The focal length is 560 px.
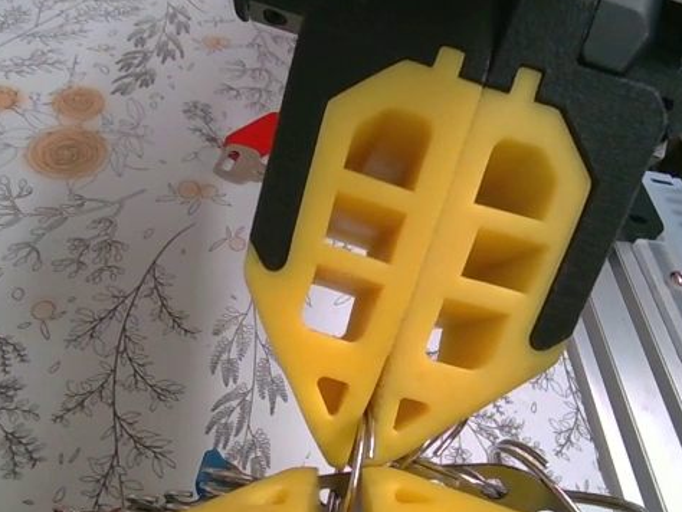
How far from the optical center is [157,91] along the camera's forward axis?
1.097ft

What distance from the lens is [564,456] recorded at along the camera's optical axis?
236 millimetres

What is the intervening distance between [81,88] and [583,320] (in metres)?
0.304

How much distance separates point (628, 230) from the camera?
331mm

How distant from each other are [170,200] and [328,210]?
21.7 cm

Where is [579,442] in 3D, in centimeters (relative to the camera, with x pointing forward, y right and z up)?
(24.2, 10.5, -8.2)

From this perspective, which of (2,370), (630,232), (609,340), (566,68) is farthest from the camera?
(630,232)

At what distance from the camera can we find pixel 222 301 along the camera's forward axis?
0.821 ft

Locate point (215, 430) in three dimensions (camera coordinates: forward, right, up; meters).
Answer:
(0.212, -0.049, -0.068)

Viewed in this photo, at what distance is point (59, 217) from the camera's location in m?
0.261

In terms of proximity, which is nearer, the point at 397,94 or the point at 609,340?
the point at 397,94

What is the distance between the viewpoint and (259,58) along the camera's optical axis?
0.377 m

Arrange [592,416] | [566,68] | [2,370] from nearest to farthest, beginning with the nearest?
[566,68] < [2,370] < [592,416]

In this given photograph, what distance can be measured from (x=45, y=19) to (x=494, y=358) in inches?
14.96

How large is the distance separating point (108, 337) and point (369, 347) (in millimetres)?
175

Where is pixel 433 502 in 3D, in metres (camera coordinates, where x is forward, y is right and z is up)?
(0.075, 0.013, -0.034)

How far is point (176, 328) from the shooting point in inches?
9.32

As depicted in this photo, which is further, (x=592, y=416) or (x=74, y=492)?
(x=592, y=416)

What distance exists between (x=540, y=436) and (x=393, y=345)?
18.4 cm

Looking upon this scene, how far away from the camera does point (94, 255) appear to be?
0.252 m

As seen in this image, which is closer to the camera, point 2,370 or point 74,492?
point 74,492

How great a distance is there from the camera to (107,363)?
220 millimetres

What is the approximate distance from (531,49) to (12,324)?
22.2 cm
